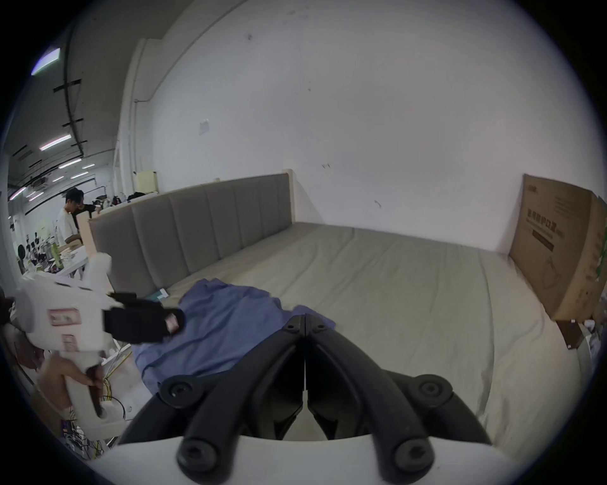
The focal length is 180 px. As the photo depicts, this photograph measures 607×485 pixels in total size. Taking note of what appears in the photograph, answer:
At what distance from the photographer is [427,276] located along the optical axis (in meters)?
0.554

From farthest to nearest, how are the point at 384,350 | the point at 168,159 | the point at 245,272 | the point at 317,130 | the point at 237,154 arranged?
the point at 168,159, the point at 237,154, the point at 317,130, the point at 245,272, the point at 384,350

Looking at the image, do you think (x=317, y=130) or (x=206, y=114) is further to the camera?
(x=206, y=114)

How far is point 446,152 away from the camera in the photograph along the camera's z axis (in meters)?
0.667

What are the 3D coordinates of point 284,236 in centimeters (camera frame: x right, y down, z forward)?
(-11.1, -3.9, 102.3)

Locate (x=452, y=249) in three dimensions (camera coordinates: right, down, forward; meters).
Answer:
(0.771, 0.035, 0.724)

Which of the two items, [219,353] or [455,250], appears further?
[455,250]

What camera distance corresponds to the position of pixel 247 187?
0.867 metres

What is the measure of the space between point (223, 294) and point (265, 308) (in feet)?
0.538

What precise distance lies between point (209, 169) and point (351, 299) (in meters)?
1.895

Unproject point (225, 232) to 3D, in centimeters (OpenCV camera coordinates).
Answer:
(-36.7, -4.7, 80.0)

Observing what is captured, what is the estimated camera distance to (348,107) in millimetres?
838

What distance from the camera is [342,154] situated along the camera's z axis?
97.8 centimetres

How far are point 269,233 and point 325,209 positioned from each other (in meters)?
0.403

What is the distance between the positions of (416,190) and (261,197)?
34.16 inches

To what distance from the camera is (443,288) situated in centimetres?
47.7

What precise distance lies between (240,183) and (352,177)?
2.096ft

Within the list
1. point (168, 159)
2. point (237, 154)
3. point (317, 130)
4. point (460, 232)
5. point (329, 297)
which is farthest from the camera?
point (168, 159)

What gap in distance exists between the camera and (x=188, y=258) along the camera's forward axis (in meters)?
0.647

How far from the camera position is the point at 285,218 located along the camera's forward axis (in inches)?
46.36

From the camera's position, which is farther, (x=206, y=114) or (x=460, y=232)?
(x=206, y=114)

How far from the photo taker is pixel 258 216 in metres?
0.968

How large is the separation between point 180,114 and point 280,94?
1795 mm
